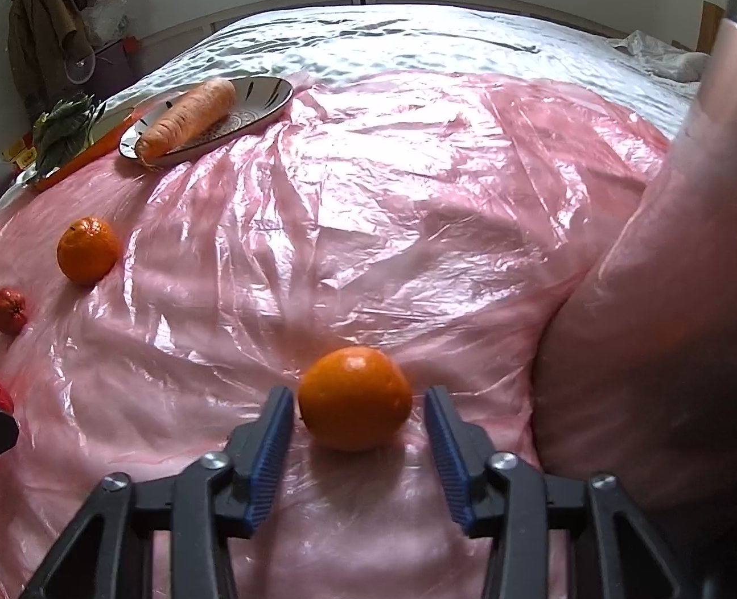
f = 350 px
**Question:** Estimate the camera's range to pixel (205, 262). In m, please.
**Answer:** Roughly 0.164 m.

**Question:** The orange at (354, 397) — depth? In m, please.
**Answer:** Roughly 0.102 m.

**Question:** What's the z-distance of pixel (230, 526) from the camera? In m, please.
**Answer:** Roughly 0.061 m.

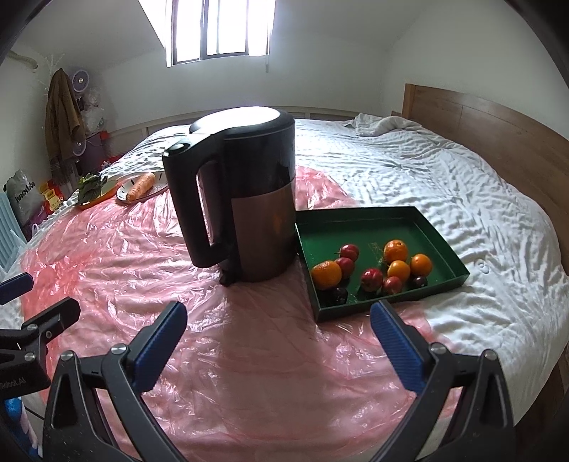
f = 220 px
**Question:** Estimate the camera's range to pixel (285, 152). In m, please.
**Answer:** Roughly 0.236 m.

**Question:** The kettle at (244, 199) — depth? In m, please.
**Answer:** Roughly 0.245 m.

**Question:** What's the z-distance of the green tray at (359, 226) from the camera? In m, please.
**Answer:** Roughly 0.430 m.

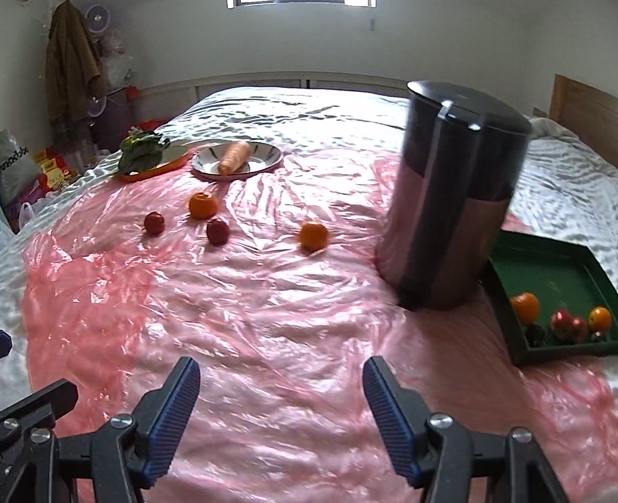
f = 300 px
**Question:** Estimate the camera's range to the larger orange citrus fruit at (203, 204). In m, please.
**Answer:** Roughly 0.432 m.

**Question:** The small dark red round fruit at (154, 222) — depth? In m, please.
**Answer:** Roughly 0.397 m.

**Question:** What's the z-distance of the black lid at (473, 105) from the camera? In m, please.
**Answer:** Roughly 0.208 m.

